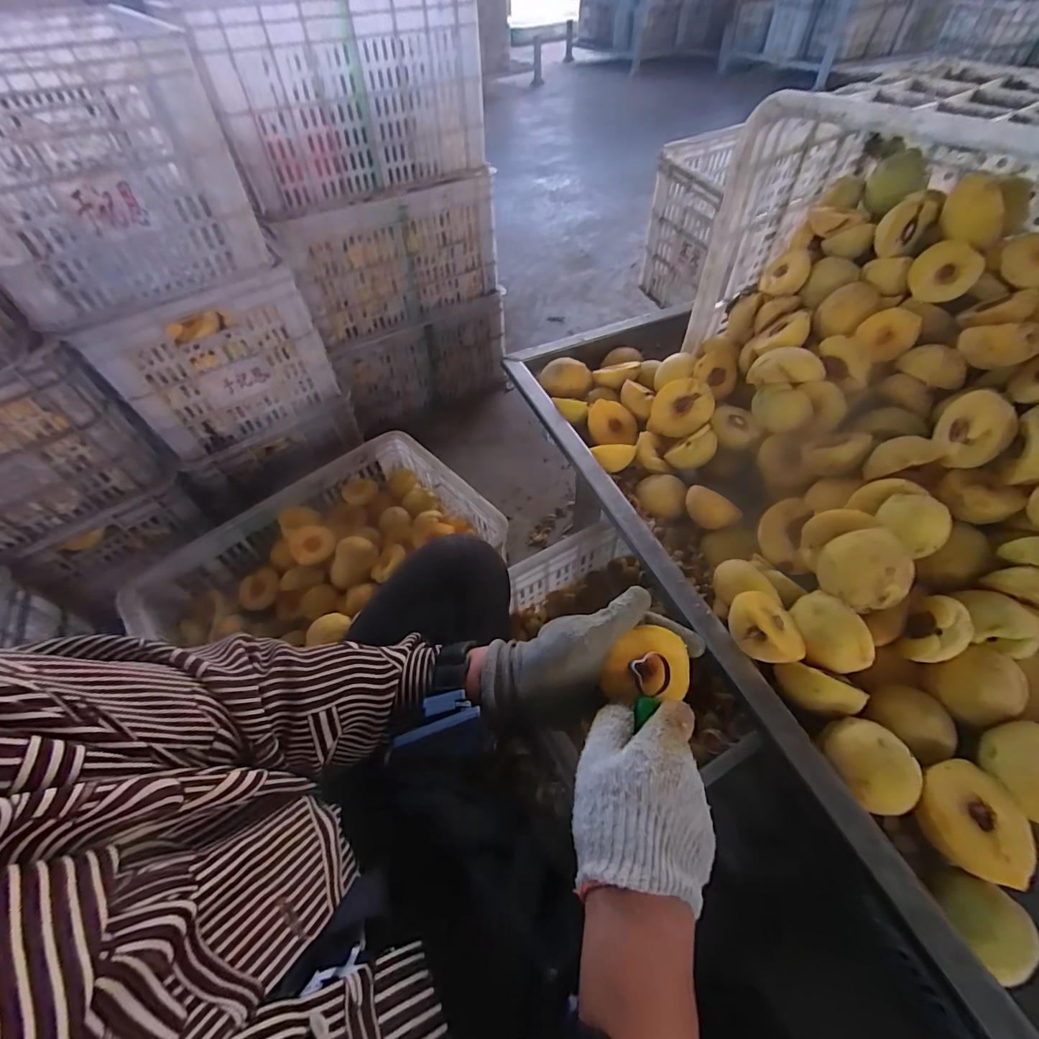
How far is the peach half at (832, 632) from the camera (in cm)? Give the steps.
Edge pixels: (818, 590), (849, 674)
Physical span ≈ 8.2 cm
Span in pixels = √((849 - 818)² + (674 - 590)²) = 90 px
Focal length ≈ 460 px
Distance = focal length × physical span / span in pixels = 460 × 8.2 / 90 = 41.9 cm
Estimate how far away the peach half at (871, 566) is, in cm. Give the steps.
Edge pixels: (814, 571), (915, 571)
Physical span ≈ 9.3 cm
Span in pixels = 915 - 814 = 101 px
Distance = focal length × physical span / span in pixels = 460 × 9.3 / 101 = 42.4 cm
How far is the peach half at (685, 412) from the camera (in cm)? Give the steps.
Edge pixels: (650, 408), (715, 408)
Physical span ≈ 8.6 cm
Span in pixels = 715 - 650 = 65 px
Distance = focal length × physical span / span in pixels = 460 × 8.6 / 65 = 60.9 cm
